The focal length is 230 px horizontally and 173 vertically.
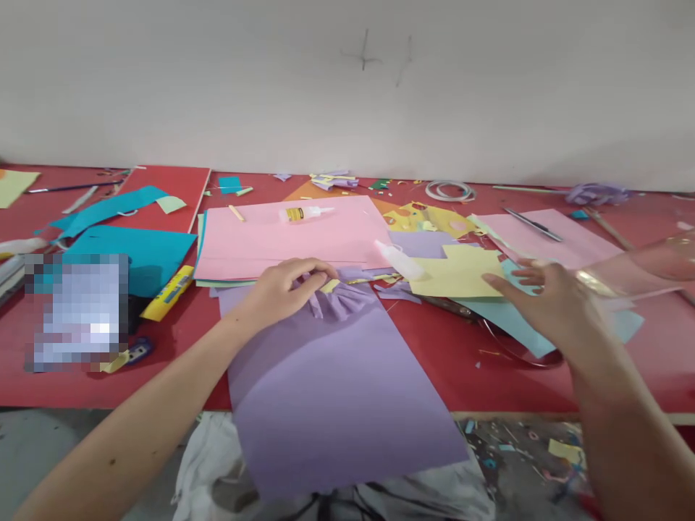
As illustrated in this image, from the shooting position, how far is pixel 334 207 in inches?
17.15

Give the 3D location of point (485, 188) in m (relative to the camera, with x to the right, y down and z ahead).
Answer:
(0.310, -0.221, 0.587)

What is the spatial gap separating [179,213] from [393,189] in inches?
17.32

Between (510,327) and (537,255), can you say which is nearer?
(510,327)

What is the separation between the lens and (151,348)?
0.757 feet

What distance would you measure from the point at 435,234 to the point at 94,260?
0.52m

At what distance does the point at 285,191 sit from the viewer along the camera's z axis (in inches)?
17.97

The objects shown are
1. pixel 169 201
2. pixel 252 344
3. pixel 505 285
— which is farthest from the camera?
pixel 169 201

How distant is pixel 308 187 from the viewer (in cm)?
47.2

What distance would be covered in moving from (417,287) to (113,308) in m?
0.40

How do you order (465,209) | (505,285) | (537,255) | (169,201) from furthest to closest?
(465,209) > (537,255) > (169,201) > (505,285)

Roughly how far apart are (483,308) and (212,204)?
1.638 ft

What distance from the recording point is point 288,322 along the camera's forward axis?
28.4 cm

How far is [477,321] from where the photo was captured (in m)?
0.33

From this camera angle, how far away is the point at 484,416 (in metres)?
0.27

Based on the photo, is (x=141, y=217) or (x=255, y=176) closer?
(x=141, y=217)

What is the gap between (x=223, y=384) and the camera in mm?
226

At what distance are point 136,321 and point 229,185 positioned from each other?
1.233 ft

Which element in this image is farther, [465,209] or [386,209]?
[465,209]

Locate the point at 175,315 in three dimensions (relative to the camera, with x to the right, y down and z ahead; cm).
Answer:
(-22.0, 9.4, 25.8)

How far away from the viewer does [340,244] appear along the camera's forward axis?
378 mm

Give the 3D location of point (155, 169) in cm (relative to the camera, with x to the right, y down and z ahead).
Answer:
(-40.6, -25.8, 41.6)

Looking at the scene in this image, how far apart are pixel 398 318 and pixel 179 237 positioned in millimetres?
372
